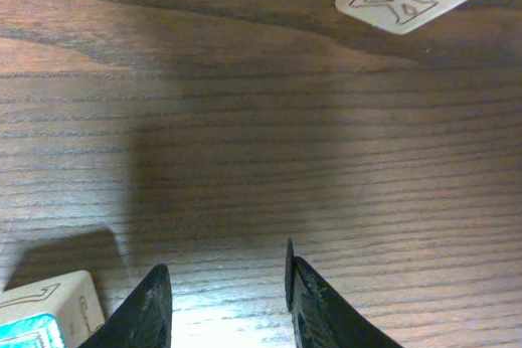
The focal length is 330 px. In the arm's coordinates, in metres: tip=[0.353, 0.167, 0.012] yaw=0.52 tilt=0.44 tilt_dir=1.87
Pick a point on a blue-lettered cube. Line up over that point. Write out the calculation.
Blue-lettered cube: pixel (15, 324)
Going straight down, the gripper lands at: (216, 270)
Offset right in the image ≈ -0.053 m
Offset up in the image ≈ -0.003 m
Image right, in the arm's axes = (cos(yaw), sin(yaw)) = (cos(0.52), sin(0.52)) = (0.868, 0.497)
Image up, in the arm's axes = (-sin(yaw), cos(yaw)) = (-0.497, 0.868)
Move = offset right × image right + offset up × image up = -0.053 × (0.868, 0.497) + (-0.003) × (-0.497, 0.868) = (-0.045, -0.029) m
Target = tip + move = (0.353, 0.167) + (-0.045, -0.029) = (0.308, 0.138) m
Length of the move = √((-0.045)² + (-0.029)²) = 0.054 m
Already lined up (within 0.02 m)? 0.054 ≥ 0.02, so no
